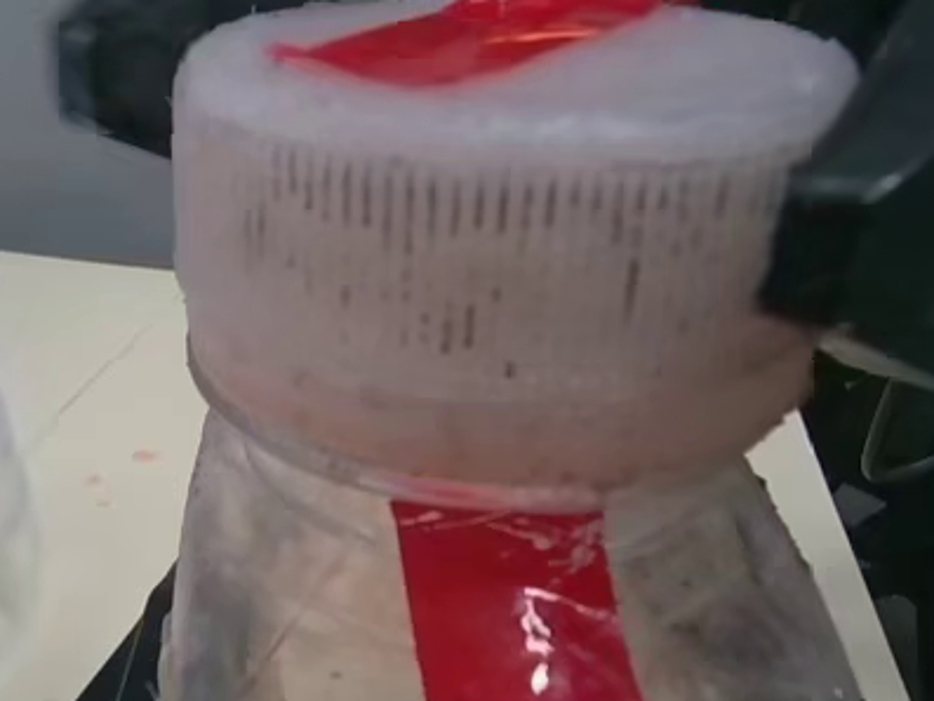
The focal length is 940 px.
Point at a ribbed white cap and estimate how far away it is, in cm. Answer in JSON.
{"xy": [488, 278], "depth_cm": 5.3}
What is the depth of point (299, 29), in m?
0.061
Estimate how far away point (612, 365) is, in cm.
5.8
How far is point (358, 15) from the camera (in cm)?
6.3
